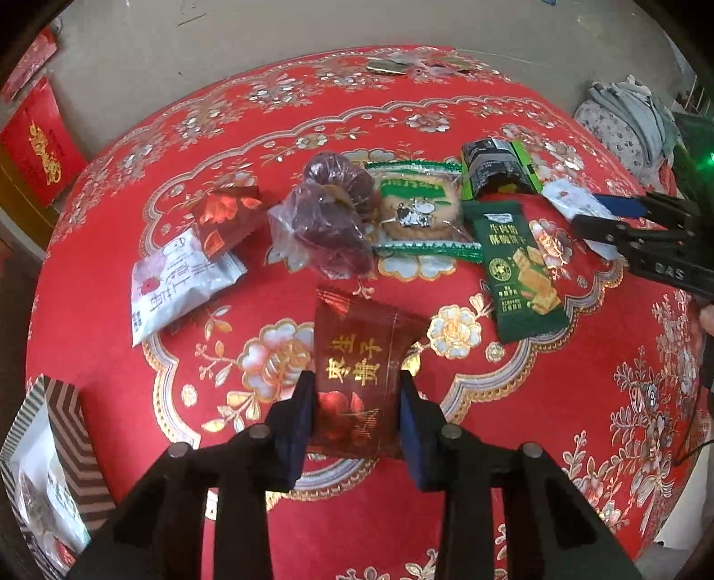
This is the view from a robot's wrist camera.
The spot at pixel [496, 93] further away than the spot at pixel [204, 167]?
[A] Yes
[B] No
A
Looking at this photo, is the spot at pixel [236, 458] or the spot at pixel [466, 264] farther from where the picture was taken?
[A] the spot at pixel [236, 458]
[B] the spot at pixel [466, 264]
B
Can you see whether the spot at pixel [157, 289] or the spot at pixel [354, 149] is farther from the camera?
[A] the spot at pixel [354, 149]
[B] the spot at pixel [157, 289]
A
